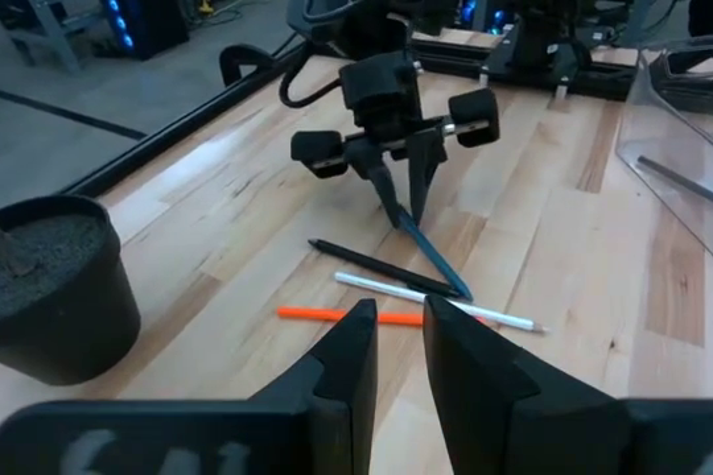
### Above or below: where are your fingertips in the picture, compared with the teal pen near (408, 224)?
below

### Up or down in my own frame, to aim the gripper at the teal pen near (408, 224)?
down

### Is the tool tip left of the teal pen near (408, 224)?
yes

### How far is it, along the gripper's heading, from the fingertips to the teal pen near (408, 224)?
11.4 in

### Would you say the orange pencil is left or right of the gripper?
left

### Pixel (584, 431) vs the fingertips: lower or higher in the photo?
lower

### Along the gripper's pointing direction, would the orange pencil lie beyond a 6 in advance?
yes

